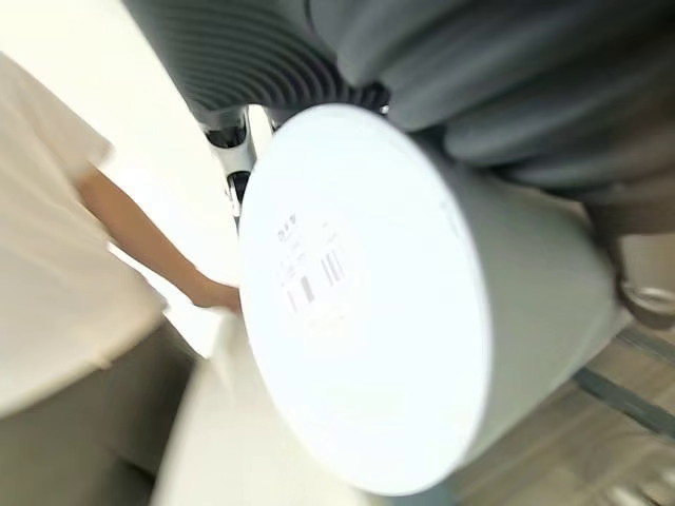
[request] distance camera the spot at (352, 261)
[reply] About 7.2 centimetres.
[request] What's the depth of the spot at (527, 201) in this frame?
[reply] The spot at (527, 201) sits about 6.7 centimetres away.
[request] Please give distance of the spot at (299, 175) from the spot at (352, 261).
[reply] Estimated: 2.6 centimetres.
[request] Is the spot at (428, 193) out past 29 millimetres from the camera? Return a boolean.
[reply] true
